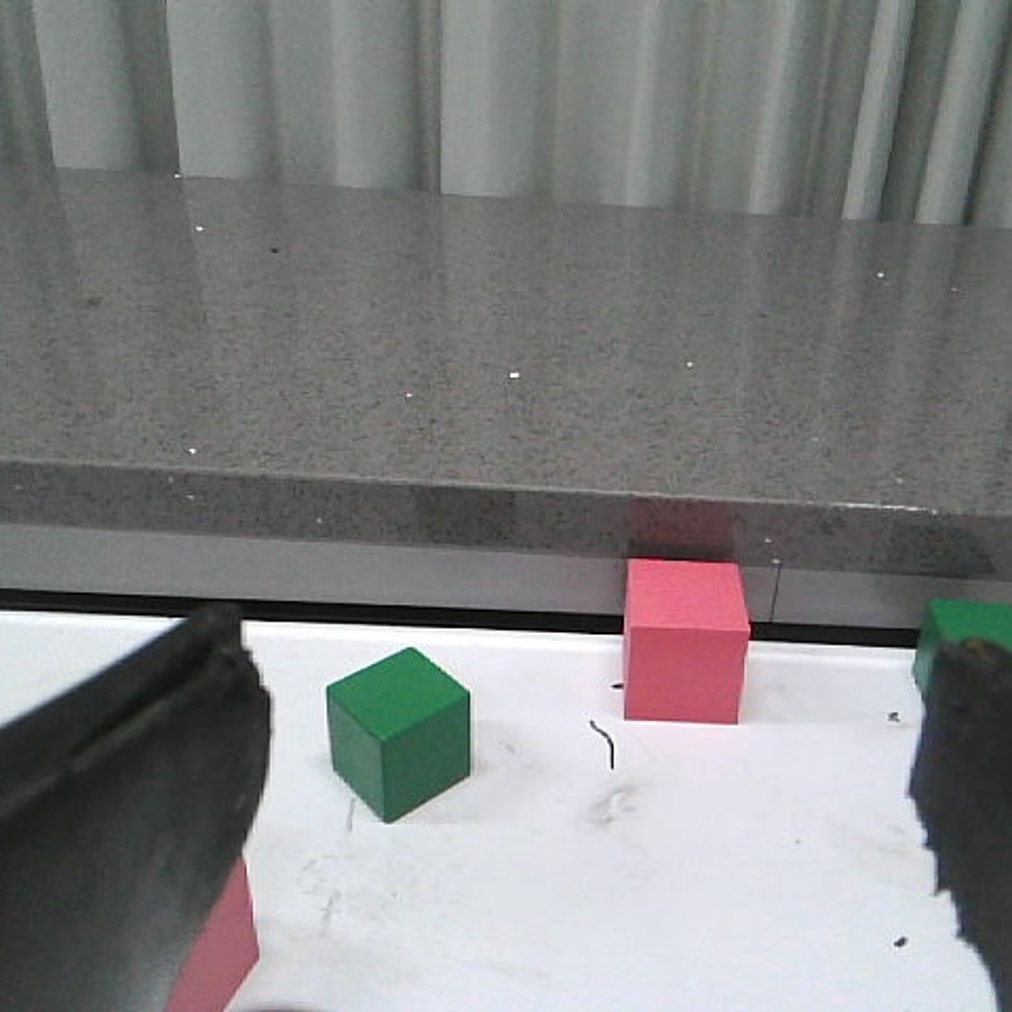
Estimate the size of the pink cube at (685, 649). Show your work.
Physical span ≈ 8.0 cm
Opposite edges: (682, 719), (690, 563)
Span in pixels = √((690 - 682)² + (719 - 563)²) = 156 px
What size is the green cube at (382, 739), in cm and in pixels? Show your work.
Physical span ≈ 7.4 cm
Opposite edges: (334, 769), (466, 690)
Span in pixels = √((466 - 334)² + (769 - 690)²) = 154 px
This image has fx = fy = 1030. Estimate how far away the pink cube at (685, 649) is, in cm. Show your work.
Depth = focal length · physical span / span in pixels = 1030 · 8.0 / 156 = 52.8 cm
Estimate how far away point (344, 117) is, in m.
1.077
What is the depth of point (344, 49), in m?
1.045
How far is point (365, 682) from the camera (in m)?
0.474
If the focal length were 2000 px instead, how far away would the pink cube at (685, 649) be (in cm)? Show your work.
Depth = focal length · physical span / span in pixels = 2000 · 8.0 / 156 = 102.6 cm
